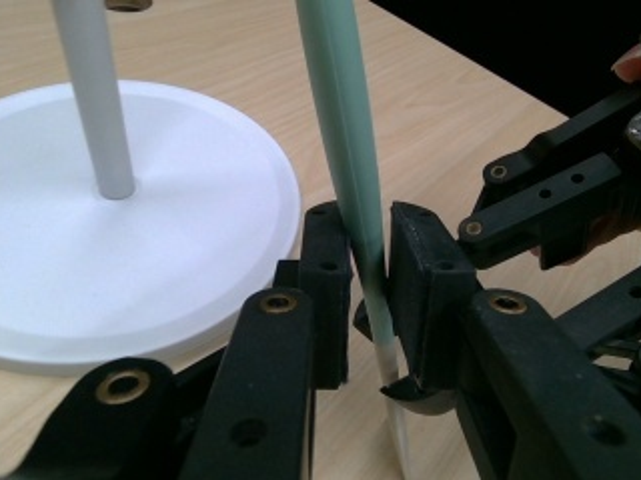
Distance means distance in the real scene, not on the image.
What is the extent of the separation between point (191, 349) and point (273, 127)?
0.183 m

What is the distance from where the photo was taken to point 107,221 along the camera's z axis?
0.234 meters

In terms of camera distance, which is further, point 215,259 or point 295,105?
point 295,105

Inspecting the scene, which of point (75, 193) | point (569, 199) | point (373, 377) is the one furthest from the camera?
point (75, 193)

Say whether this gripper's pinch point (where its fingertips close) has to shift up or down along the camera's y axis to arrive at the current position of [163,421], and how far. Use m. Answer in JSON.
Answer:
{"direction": "down", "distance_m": 0.022}

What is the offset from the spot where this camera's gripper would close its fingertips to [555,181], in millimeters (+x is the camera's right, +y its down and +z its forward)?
(62, -21, 27)

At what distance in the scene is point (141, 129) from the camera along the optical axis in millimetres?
284

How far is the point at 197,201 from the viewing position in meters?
0.254

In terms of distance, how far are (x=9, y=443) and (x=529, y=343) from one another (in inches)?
7.80

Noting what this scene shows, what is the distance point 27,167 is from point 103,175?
52 mm

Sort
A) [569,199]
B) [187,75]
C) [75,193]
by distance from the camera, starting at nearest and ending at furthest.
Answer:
[569,199]
[75,193]
[187,75]

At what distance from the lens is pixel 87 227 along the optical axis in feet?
0.754

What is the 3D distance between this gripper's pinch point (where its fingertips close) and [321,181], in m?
0.193

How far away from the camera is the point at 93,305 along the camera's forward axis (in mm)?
204

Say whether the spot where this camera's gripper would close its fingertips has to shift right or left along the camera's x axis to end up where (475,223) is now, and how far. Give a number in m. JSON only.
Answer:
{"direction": "right", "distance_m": 0.036}

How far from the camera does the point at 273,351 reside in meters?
0.063

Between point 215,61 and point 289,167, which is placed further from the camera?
point 215,61

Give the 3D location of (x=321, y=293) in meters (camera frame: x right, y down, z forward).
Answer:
(0.000, 0.010, 0.081)

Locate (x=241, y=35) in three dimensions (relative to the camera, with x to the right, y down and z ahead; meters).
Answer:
(-0.072, -0.189, 0.403)

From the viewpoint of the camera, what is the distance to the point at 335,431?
7.77 inches

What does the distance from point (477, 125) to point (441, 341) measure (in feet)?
1.138

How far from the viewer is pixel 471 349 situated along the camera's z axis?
0.248 feet

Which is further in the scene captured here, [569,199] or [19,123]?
[19,123]

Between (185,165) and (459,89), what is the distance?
28.2cm

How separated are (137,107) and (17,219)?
0.364 ft

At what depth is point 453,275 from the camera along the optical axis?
0.077 meters

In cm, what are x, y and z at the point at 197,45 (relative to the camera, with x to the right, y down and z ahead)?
(-10.6, -16.9, 37.9)
